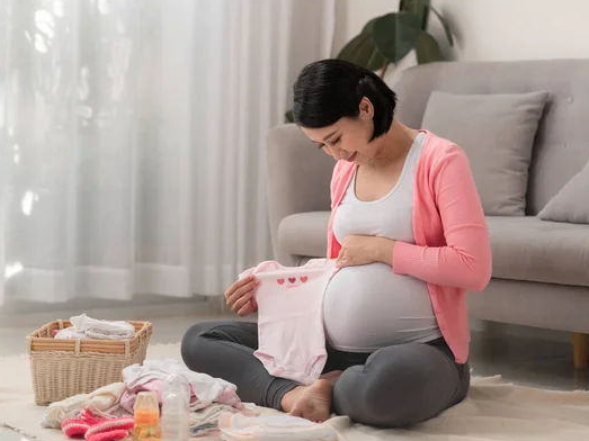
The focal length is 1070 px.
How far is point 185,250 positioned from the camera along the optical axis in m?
4.15

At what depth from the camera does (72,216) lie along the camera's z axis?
3872 millimetres

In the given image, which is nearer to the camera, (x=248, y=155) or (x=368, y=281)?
(x=368, y=281)

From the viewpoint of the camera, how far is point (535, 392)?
2.62 meters

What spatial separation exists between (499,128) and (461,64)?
0.45m

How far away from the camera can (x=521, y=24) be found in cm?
394

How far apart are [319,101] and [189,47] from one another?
2.03m

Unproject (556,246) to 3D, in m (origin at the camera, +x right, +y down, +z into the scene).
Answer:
(0.68, 0.07, 2.75)

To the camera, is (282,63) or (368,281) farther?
(282,63)

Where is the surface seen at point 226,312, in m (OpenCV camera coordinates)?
(-0.28, 0.38, 4.39)

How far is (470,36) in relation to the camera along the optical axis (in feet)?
13.6

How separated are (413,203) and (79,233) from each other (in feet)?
6.39

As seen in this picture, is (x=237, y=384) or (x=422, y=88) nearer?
(x=237, y=384)

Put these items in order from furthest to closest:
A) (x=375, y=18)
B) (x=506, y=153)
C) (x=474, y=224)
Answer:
(x=375, y=18), (x=506, y=153), (x=474, y=224)

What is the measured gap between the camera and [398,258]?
228 cm

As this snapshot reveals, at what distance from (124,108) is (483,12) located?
55.6 inches

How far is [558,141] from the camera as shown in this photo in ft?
11.3

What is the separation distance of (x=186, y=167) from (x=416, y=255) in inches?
80.3

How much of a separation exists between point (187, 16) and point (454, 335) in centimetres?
225

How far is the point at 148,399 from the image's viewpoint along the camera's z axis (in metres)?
1.95

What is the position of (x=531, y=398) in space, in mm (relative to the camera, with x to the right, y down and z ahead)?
(574, 433, 2587)

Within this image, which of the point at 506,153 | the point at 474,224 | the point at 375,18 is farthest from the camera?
the point at 375,18

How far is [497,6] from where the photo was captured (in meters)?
4.03
